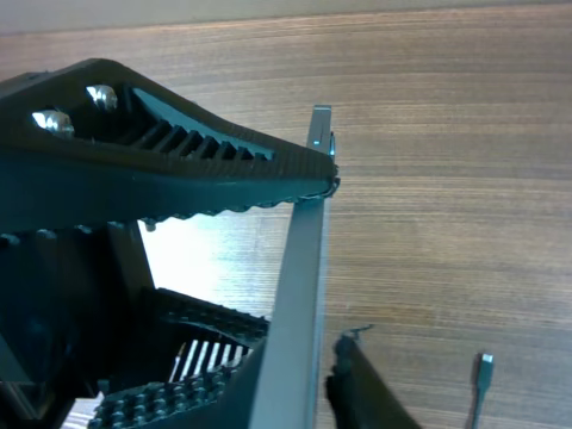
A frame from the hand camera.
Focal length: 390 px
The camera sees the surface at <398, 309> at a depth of 38.2 centimetres.
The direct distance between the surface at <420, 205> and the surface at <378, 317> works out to 12.7 centimetres.
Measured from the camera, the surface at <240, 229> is 44.2 centimetres away.
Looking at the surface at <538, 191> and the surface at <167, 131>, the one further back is the surface at <538, 191>.
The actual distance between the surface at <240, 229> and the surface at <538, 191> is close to 32.4 centimetres.
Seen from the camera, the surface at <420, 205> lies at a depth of 41.0 centimetres.
